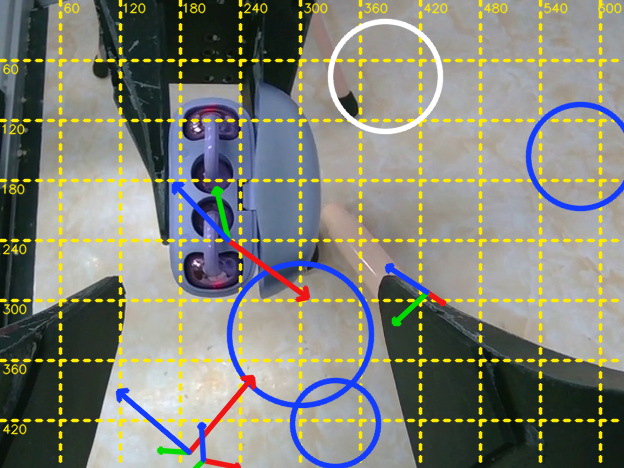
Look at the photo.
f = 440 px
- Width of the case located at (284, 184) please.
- 46 mm
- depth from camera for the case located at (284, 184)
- 124 mm
